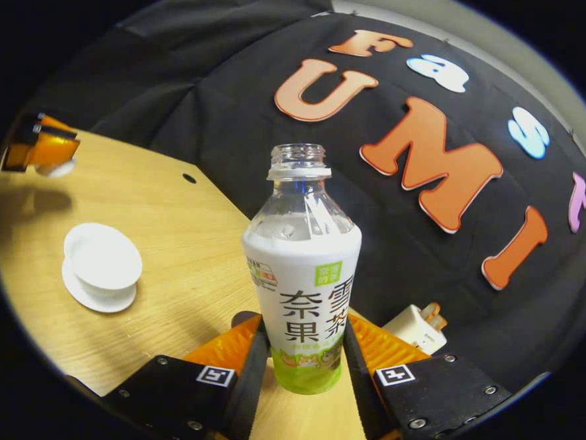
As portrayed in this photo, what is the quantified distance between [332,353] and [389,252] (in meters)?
0.47

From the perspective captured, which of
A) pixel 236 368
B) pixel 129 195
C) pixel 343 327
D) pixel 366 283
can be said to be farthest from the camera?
pixel 366 283

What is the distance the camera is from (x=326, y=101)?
55.4 cm

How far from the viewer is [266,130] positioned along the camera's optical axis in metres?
0.60

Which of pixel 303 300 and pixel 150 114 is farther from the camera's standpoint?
pixel 150 114

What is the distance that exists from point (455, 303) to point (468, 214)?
11.58 inches

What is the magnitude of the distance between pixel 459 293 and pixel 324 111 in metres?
0.73

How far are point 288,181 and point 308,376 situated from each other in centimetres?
13.9

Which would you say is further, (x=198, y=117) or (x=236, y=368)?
(x=198, y=117)

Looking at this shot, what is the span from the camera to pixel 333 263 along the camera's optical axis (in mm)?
82

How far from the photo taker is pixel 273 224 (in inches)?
3.51

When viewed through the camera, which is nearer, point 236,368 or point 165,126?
point 236,368

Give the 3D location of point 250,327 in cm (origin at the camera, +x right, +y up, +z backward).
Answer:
(-2.8, -7.7, -11.8)

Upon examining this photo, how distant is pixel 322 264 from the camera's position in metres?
0.08

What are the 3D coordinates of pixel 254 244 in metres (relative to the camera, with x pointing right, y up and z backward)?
(-0.016, -0.012, -0.087)

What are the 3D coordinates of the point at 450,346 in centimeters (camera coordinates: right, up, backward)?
(51.5, -47.3, -43.1)

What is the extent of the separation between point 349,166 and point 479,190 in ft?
1.25

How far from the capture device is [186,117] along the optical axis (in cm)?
61.2

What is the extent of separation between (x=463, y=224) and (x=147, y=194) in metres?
0.82

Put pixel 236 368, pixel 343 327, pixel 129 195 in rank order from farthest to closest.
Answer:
pixel 129 195 > pixel 343 327 > pixel 236 368

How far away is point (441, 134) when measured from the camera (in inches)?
17.33

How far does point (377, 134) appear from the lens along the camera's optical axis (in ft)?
1.69

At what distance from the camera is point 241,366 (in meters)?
0.07
